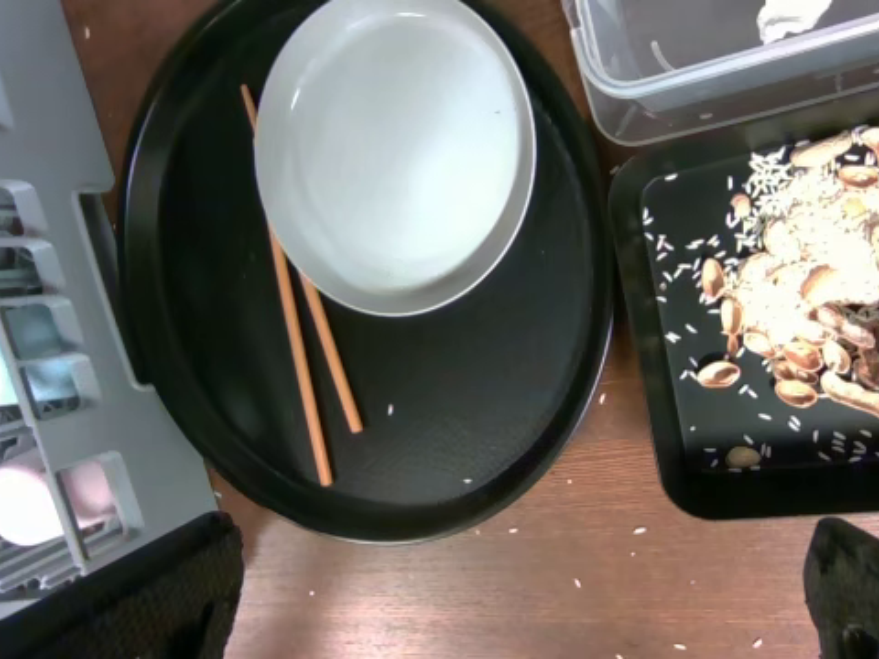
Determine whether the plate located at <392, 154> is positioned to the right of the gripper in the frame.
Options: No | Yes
No

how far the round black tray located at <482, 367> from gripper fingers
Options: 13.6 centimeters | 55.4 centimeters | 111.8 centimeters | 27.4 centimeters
27.4 centimeters

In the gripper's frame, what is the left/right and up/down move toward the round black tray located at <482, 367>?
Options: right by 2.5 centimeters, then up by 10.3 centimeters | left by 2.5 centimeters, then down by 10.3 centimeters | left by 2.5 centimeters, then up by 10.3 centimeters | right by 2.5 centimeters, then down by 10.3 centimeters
left by 2.5 centimeters, then down by 10.3 centimeters

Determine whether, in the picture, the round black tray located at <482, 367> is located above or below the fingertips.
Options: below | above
above

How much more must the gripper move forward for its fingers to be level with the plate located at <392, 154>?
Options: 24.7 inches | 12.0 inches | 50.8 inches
12.0 inches

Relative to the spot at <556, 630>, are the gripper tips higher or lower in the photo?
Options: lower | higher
higher

